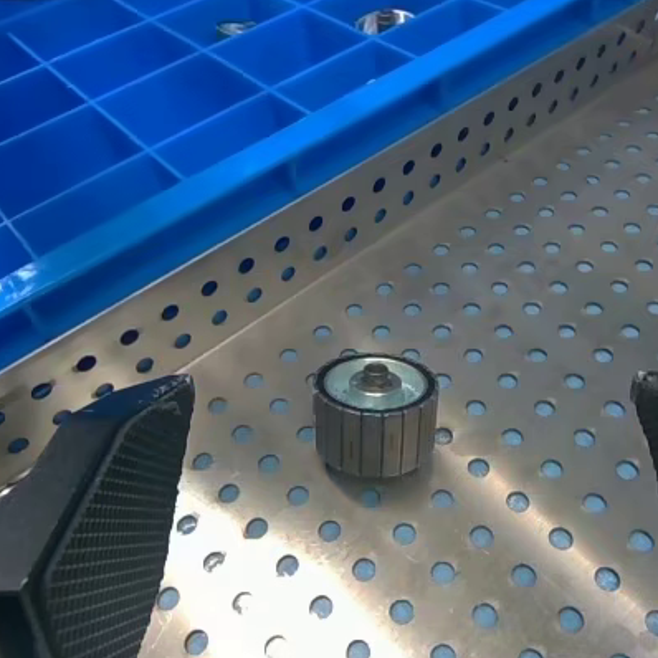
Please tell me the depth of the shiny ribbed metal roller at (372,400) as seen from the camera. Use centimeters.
20 centimeters
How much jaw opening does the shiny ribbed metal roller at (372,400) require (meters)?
0.04 meters
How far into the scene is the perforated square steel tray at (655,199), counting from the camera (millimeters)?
296 millimeters
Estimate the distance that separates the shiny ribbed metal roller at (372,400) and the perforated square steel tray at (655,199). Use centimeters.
18 centimeters
